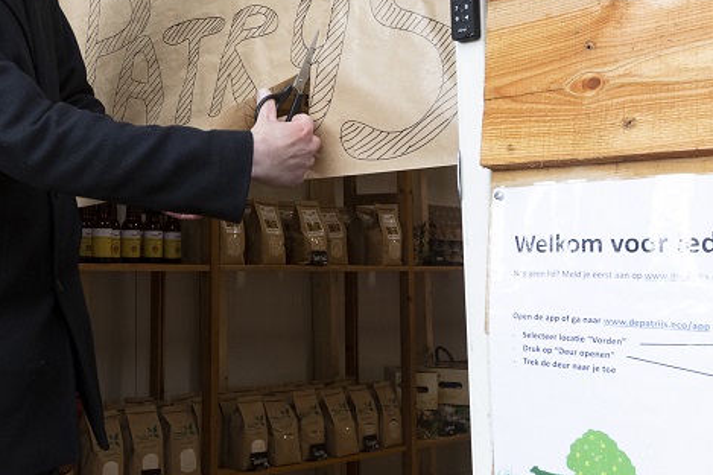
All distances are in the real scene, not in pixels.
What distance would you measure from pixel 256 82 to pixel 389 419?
329cm

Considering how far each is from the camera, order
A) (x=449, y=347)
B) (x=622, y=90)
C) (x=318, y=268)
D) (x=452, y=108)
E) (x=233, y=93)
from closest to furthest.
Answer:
(x=622, y=90) → (x=452, y=108) → (x=233, y=93) → (x=318, y=268) → (x=449, y=347)

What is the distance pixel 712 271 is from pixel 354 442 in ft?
11.9

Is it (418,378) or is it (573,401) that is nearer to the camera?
(573,401)

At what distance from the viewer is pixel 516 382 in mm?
1292

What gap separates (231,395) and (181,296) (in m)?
0.45

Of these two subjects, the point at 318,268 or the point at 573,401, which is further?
the point at 318,268

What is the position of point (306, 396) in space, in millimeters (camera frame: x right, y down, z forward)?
(-216, 657, 4567)

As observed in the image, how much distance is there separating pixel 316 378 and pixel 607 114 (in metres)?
3.94

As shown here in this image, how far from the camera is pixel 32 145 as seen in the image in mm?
1321

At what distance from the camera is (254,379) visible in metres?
4.77

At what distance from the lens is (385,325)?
537cm

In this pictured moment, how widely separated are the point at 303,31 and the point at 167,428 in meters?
2.62

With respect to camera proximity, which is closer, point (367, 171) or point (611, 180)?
point (611, 180)

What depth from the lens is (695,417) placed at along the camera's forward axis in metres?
1.14

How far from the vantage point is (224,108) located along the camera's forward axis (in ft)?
5.86

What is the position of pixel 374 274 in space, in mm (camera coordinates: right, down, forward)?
(81, 177, 5337)

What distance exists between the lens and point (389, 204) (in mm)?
4996

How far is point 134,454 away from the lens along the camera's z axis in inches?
151

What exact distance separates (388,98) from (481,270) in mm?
312

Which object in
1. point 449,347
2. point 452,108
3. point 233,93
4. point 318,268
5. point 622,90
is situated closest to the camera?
point 622,90

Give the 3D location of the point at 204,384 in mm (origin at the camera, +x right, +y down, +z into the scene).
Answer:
(-586, 562, 4156)

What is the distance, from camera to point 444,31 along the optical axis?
1.49 metres
